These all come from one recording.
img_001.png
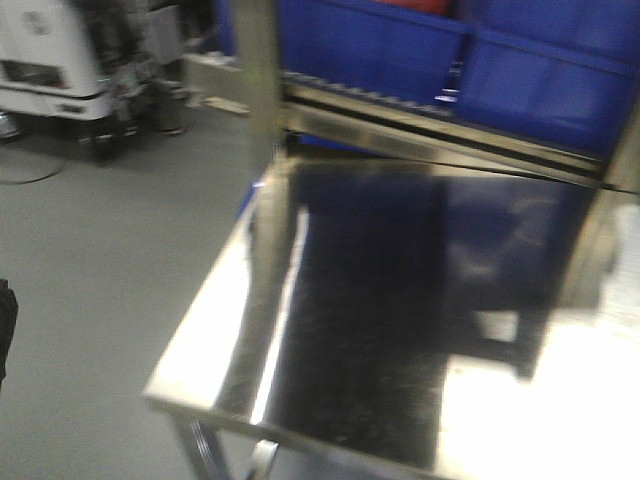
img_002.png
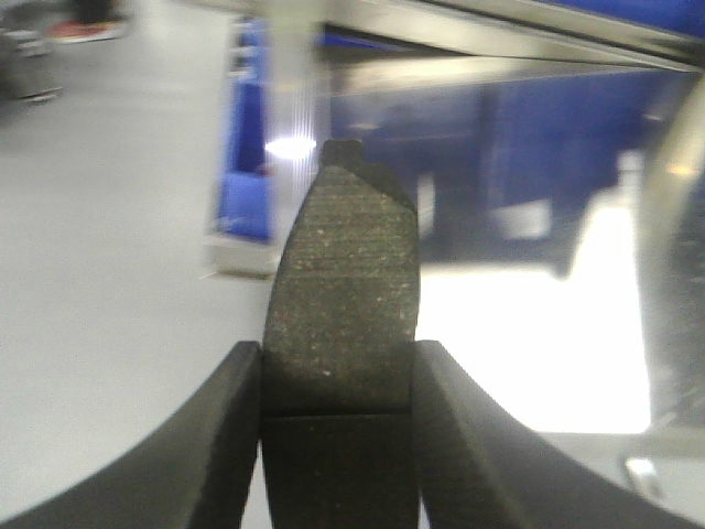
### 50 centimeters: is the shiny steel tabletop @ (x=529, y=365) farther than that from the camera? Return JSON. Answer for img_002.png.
{"estimate": false}

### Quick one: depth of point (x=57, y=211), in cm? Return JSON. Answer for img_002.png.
{"estimate_cm": 155.5}

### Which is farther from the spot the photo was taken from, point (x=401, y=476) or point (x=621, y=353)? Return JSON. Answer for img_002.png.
{"estimate": "point (x=621, y=353)"}

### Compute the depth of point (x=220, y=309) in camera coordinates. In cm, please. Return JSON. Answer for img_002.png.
{"estimate_cm": 134.3}

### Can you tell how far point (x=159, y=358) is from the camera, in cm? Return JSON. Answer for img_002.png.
{"estimate_cm": 126.7}

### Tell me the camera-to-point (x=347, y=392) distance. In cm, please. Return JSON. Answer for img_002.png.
{"estimate_cm": 11.3}

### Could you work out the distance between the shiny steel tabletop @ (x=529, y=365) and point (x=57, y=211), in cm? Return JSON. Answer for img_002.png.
{"estimate_cm": 151.8}

